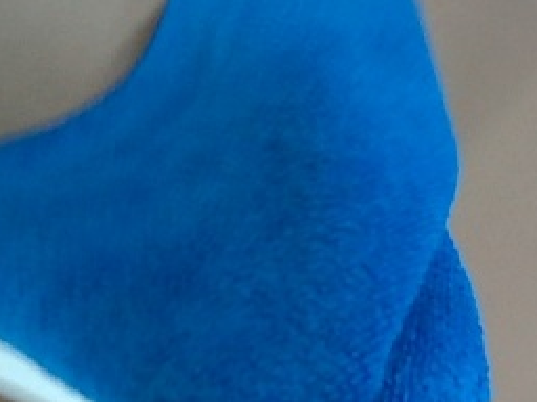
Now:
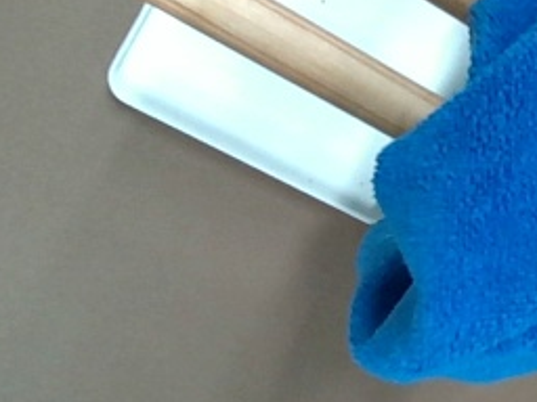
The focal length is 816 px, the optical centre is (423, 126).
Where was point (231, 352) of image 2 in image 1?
out of view
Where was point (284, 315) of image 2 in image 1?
out of view
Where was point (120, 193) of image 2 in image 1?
out of view
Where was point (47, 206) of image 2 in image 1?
out of view
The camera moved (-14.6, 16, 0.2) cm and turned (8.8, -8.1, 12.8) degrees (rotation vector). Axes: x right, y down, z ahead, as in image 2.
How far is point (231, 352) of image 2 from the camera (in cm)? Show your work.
Same point in image 1: out of view, so can't triangulate
Depth by eye: about 31.6 cm
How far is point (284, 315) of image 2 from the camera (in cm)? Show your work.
Same point in image 1: out of view, so can't triangulate
Depth by eye: about 32.1 cm
